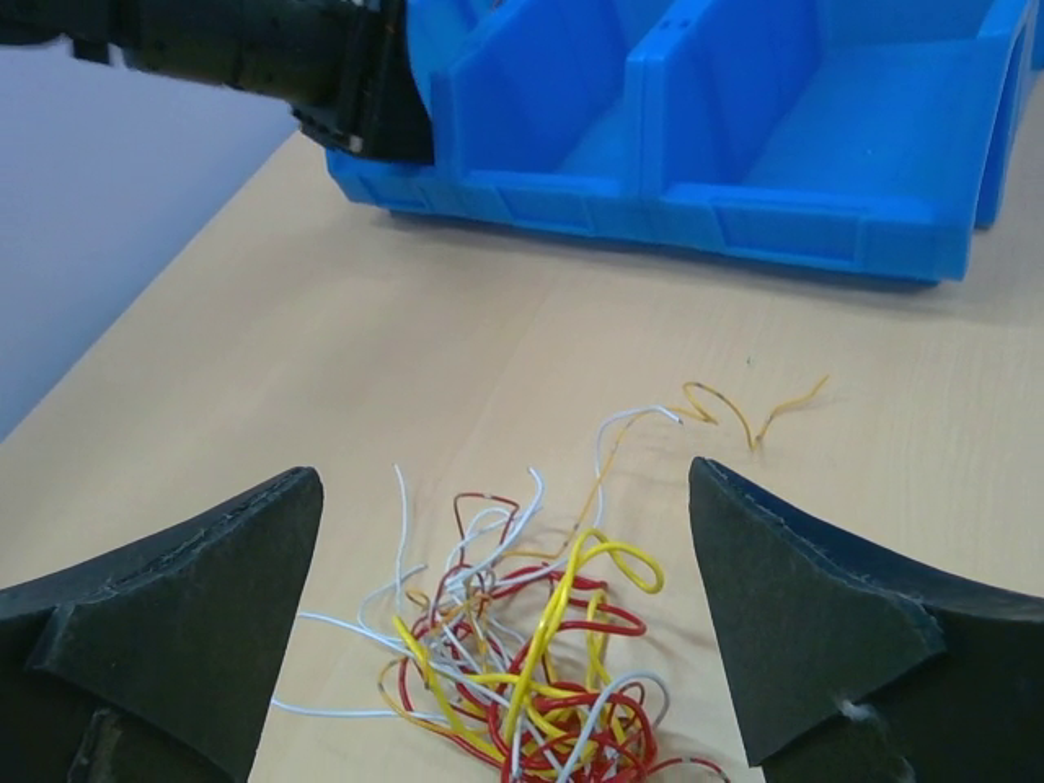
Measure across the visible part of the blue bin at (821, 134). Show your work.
Actual size ≈ 31.1 cm
Edge pixels: (436, 141), (1010, 141)
Size in pixels = 1010 − 436 = 574 px
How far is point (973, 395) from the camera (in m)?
0.264
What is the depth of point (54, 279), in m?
0.658
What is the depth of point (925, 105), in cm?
37.5
